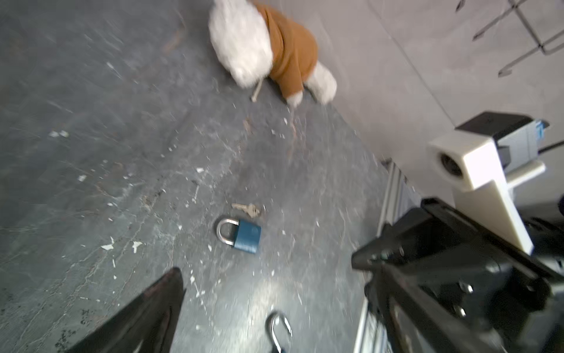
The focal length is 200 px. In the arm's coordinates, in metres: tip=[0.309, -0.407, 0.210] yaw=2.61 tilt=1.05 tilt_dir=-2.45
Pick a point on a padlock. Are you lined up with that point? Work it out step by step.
Padlock: pixel (245, 240)
Where the gripper would land if it went straight down: (198, 280)
Error right in the image ≈ 0.052 m
Error up in the image ≈ 0.046 m
Image right, in the arm's axes = (cos(yaw), sin(yaw)) = (cos(2.61), sin(2.61)) = (-0.862, 0.507)
Image up, in the arm's axes = (-sin(yaw), cos(yaw)) = (-0.507, -0.862)
Move = error right × image right + error up × image up = 0.052 × (-0.862, 0.507) + 0.046 × (-0.507, -0.862) = (-0.068, -0.013) m
New position = tip + move = (0.309, -0.407) + (-0.068, -0.013) = (0.241, -0.420) m
Distance to move = √((-0.068)² + (-0.013)²) = 0.069 m
Lined up (within 0.02 m)? 0.069 ≥ 0.02, so no
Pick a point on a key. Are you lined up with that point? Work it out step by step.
Key: pixel (249, 209)
Where the gripper would land if it went straight down: (198, 280)
Error right in the image ≈ 0.059 m
Error up in the image ≈ 0.091 m
Image right, in the arm's axes = (cos(yaw), sin(yaw)) = (cos(2.61), sin(2.61)) = (-0.862, 0.507)
Image up, in the arm's axes = (-sin(yaw), cos(yaw)) = (-0.507, -0.862)
Move = error right × image right + error up × image up = 0.059 × (-0.862, 0.507) + 0.091 × (-0.507, -0.862) = (-0.097, -0.049) m
New position = tip + move = (0.309, -0.407) + (-0.097, -0.049) = (0.212, -0.456) m
Distance to move = √((-0.097)² + (-0.049)²) = 0.109 m
Lined up (within 0.02 m)? 0.109 ≥ 0.02, so no
